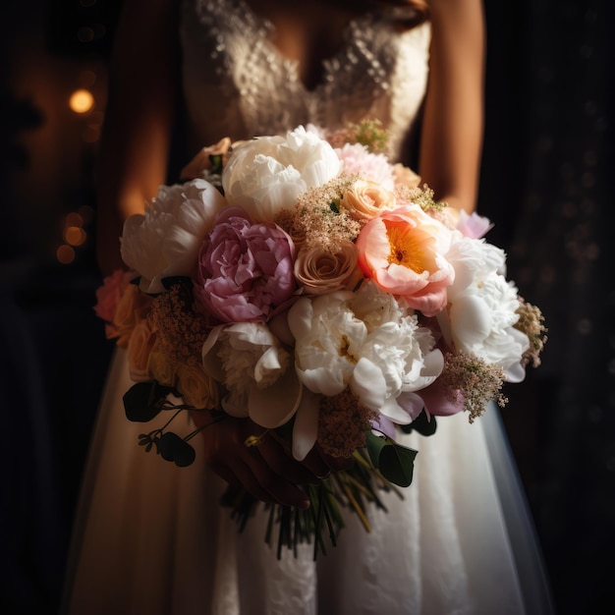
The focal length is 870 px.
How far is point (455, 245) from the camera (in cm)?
78.2
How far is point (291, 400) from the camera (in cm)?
75.4
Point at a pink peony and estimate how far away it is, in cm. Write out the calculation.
Pixel: (244, 269)
Edge pixels: (237, 321), (249, 216)
Size in pixels = sqrt((249 - 237)^2 + (321 - 216)^2) = 106 px
Physical size: about 9.0 cm
Depth = focal length * physical size / size in pixels = 870 * 9.0 / 106 = 73.9 cm
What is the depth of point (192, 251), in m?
0.77
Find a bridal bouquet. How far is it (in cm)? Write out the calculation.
Pixel: (312, 310)
Edge pixels: (108, 279), (536, 362)
Size in pixels = sqrt((536 - 108)^2 + (362 - 279)^2) = 436 px
Physical size: about 38.2 cm
Depth = focal length * physical size / size in pixels = 870 * 38.2 / 436 = 76.2 cm
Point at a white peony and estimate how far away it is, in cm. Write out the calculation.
Pixel: (364, 350)
Edge pixels: (290, 310), (429, 383)
Size in pixels = sqrt((429 - 290)^2 + (383 - 310)^2) = 157 px
Physical size: about 13.0 cm
Depth = focal length * physical size / size in pixels = 870 * 13.0 / 157 = 72.0 cm
